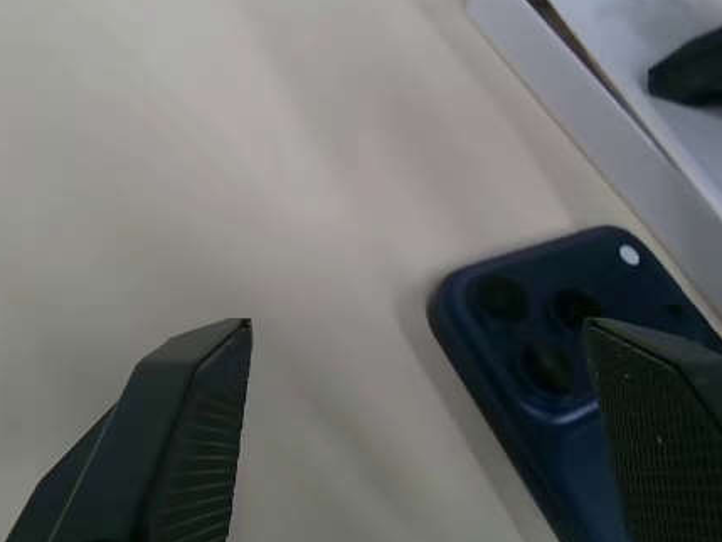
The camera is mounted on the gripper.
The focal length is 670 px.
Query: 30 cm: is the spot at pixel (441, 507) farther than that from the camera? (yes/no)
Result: No
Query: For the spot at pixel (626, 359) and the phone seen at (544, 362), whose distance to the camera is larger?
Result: Checking the spot at pixel (626, 359) against the phone seen at (544, 362), the farther from the camera turns out to be the phone seen at (544, 362).
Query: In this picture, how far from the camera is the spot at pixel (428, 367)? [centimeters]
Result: The z-distance from the camera to the spot at pixel (428, 367) is 15.4 cm.
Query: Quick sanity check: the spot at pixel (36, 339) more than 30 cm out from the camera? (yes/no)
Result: No
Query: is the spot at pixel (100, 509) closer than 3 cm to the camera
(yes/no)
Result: No
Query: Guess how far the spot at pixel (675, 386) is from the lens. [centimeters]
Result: From where the picture was taken, the spot at pixel (675, 386) is about 7.4 cm away.
